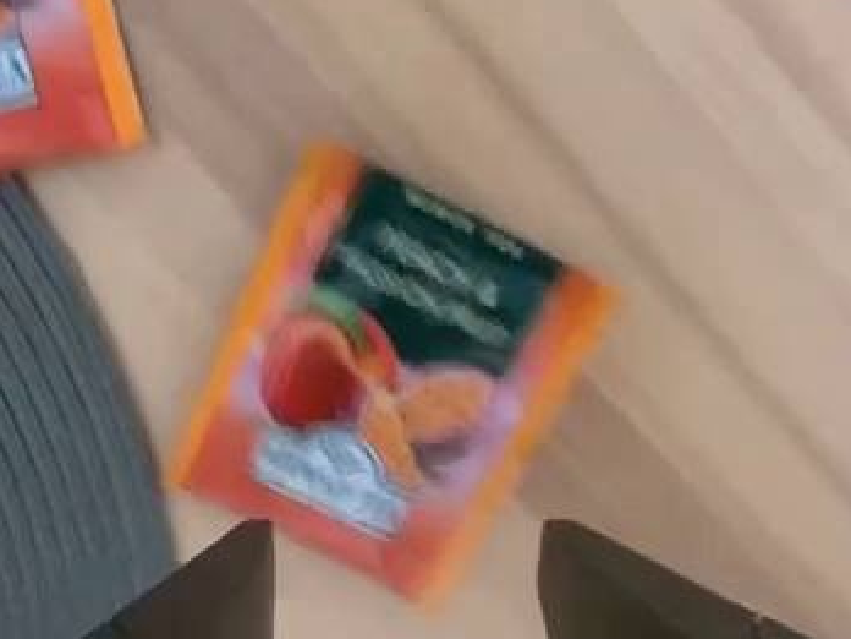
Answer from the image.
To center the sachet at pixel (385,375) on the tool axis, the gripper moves 0 cm to the left and 1 cm up.
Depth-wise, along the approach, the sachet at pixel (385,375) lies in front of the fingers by 5 cm.
